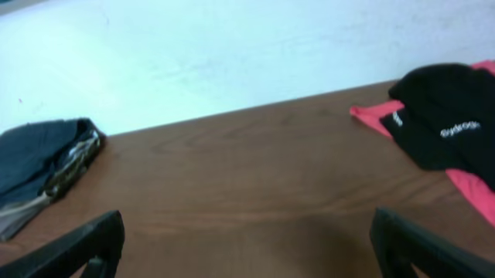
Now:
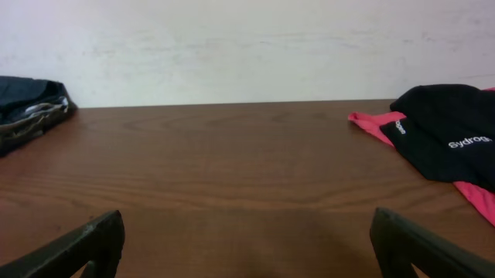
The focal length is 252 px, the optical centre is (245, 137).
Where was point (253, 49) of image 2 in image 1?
[252, 61]
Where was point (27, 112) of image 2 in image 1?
[70, 154]
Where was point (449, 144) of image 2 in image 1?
[441, 132]
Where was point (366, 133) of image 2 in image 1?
[368, 127]
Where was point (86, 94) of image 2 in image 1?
[110, 122]
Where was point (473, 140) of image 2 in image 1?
[462, 126]
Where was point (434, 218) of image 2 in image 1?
[427, 207]
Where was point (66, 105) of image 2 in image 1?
[97, 138]
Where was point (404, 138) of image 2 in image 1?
[401, 130]
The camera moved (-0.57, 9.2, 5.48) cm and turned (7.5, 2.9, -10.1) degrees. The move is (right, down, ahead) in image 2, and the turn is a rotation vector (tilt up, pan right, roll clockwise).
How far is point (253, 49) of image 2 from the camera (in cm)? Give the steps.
Match in image 1: (252, 61)
Lens distortion: small
Corrected for the turn = (252, 61) rotated by (-7.5, -2.9, 10.1) degrees = (249, 97)
Shift in y = 97 - 49 = 48 px
Pixels from centre = 97 - 137 = -40 px
Depth = (focal length * move down - pixels from centre * move ahead) / shift = (252 * 9.2 - (-40) * 5.48) / 48 = (2318.4 - (-219.2)) / 48 = 2537.6 / 48 = 52.9 cm
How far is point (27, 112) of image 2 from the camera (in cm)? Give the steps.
Match in image 1: (70, 154)
Lens distortion: small
Corrected for the turn = (70, 154) rotated by (-7.5, -2.9, 10.1) degrees = (45, 155)
Shift in y = 155 - 112 = 43 px
Pixels from centre = 155 - 137 = 18 px
Depth = (focal length * move down - pixels from centre * move ahead) / shift = (252 * 9.2 - 18 * 5.48) / 43 = (2318.4 - 98.64) / 43 = 2219.76 / 43 = 51.6 cm
